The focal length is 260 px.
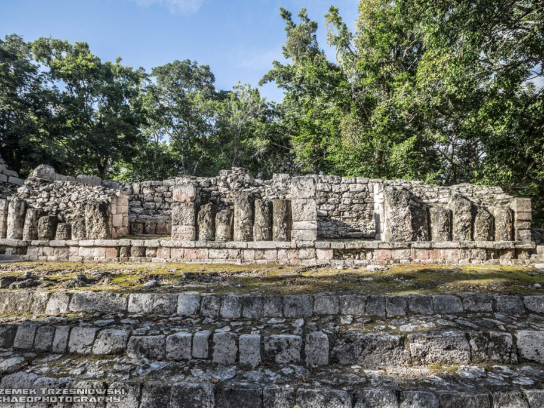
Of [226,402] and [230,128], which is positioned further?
[230,128]

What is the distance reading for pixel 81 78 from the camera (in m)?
17.2

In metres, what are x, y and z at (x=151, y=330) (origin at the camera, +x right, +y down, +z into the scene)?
(-1.35, 1.42, 2.93)

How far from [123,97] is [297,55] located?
1274cm

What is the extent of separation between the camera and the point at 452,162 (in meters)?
13.0

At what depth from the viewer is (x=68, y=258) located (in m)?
5.99

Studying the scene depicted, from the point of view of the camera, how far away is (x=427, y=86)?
1134 cm

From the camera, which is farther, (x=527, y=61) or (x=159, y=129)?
(x=159, y=129)

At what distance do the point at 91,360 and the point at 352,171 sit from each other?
43.4ft

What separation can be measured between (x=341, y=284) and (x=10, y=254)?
7.56 meters

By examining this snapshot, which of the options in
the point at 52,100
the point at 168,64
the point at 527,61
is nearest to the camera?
the point at 527,61

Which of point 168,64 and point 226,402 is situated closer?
point 226,402

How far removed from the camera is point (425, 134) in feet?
42.1

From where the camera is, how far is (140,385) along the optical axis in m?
2.32

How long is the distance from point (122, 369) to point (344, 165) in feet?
44.9

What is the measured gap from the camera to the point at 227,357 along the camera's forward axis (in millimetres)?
2678

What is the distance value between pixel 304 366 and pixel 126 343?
6.20 ft

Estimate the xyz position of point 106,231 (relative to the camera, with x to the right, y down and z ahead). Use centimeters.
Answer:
(-388, 64, 610)

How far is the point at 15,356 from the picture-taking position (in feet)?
9.08

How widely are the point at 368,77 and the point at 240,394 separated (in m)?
15.1

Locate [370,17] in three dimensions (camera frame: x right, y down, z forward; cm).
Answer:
(553, -1049, 1488)

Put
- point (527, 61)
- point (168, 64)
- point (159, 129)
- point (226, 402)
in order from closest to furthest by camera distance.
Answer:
point (226, 402), point (527, 61), point (159, 129), point (168, 64)

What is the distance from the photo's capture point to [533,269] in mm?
5091
